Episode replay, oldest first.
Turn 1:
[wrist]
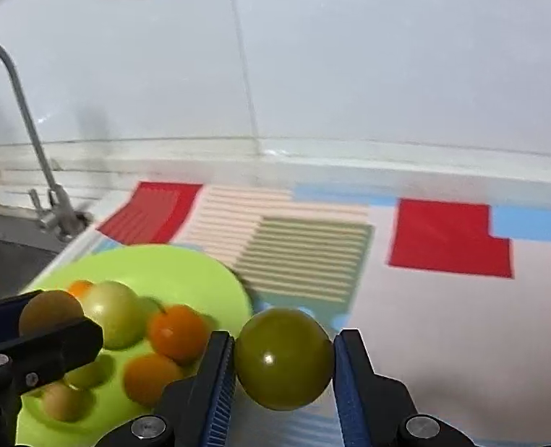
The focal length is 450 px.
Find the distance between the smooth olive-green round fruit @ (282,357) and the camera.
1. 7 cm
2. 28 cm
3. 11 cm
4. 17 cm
3
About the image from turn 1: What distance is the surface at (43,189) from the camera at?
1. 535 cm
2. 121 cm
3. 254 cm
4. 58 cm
4
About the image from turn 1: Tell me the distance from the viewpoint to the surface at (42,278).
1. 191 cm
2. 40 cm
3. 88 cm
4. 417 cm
2
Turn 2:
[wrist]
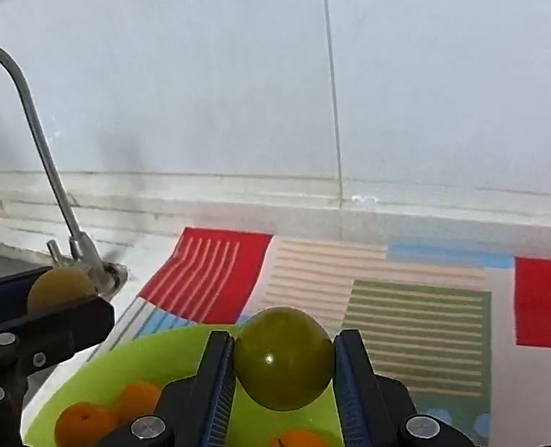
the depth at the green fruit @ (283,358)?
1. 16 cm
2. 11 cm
2
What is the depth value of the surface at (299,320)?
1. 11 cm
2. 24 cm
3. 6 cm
1
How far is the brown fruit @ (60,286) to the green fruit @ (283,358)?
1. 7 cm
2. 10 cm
2
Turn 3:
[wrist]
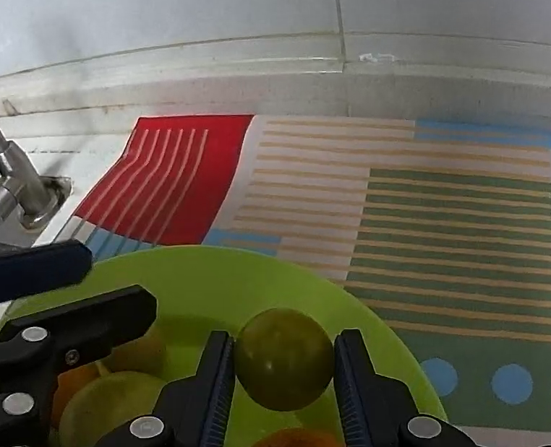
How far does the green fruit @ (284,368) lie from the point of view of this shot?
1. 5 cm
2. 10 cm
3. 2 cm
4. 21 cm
2
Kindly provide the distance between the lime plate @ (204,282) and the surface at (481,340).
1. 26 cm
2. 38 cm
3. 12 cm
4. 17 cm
3
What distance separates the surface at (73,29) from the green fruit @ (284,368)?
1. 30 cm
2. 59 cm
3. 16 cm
1
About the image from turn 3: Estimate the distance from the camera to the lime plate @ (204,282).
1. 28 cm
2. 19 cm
2
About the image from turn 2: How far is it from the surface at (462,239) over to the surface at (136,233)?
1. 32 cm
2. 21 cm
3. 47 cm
1
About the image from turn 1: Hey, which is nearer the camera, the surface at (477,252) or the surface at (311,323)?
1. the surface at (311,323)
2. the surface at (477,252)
1
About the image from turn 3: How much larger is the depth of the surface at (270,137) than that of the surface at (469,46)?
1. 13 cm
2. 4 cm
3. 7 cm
2
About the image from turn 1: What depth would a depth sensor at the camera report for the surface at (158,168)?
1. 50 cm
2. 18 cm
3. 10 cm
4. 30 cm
1
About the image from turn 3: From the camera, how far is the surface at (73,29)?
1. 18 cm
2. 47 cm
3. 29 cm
3
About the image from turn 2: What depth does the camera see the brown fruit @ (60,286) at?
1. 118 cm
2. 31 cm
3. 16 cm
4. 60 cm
3
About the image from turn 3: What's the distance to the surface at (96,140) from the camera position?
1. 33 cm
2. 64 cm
1
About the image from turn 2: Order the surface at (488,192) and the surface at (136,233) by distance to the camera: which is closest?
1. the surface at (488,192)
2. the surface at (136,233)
1
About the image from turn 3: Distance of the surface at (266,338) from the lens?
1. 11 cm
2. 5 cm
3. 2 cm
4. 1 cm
1
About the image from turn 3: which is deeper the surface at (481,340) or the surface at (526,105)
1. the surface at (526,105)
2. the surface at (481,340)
1
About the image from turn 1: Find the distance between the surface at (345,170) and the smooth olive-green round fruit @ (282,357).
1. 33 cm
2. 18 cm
1
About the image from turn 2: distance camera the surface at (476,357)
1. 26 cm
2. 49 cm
1
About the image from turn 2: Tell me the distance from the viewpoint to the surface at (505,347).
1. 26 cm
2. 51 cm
1
